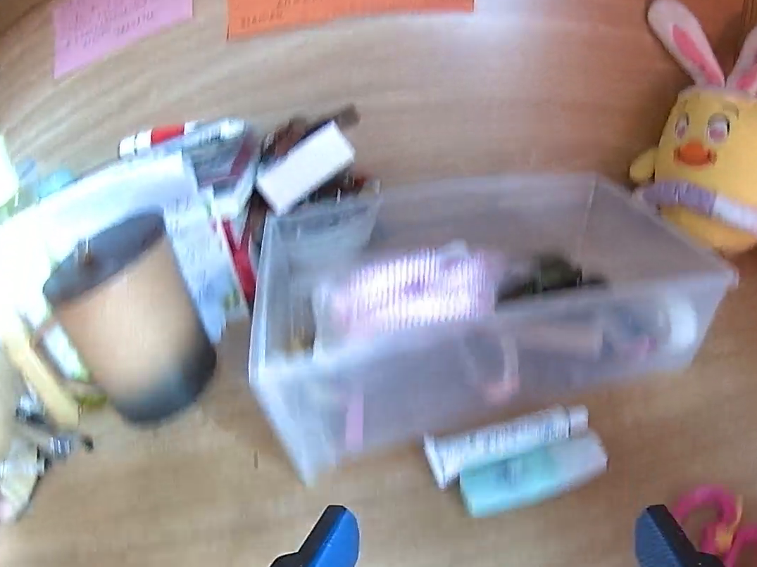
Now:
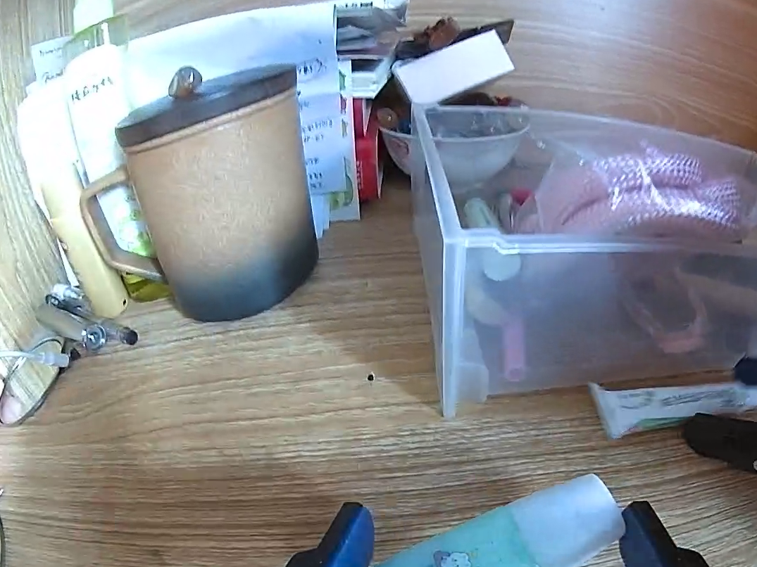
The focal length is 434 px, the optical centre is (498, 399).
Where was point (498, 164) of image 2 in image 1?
[358, 242]
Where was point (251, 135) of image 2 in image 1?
[138, 284]
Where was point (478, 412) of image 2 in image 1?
[331, 480]
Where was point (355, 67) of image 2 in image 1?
[218, 190]
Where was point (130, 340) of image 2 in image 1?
[88, 445]
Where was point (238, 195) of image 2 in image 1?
[140, 332]
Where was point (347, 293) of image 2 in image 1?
[240, 388]
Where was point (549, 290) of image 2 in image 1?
[344, 385]
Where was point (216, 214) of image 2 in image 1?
[128, 349]
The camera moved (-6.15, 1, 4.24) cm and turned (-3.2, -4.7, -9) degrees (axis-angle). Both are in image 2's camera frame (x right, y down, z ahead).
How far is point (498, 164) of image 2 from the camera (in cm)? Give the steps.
In image 1: (358, 242)
Lens distortion: too large to triangulate
Depth by eye ≈ 24.9 cm
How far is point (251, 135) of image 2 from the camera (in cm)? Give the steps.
In image 1: (138, 284)
Lens distortion: too large to triangulate
Depth by eye ≈ 12.7 cm
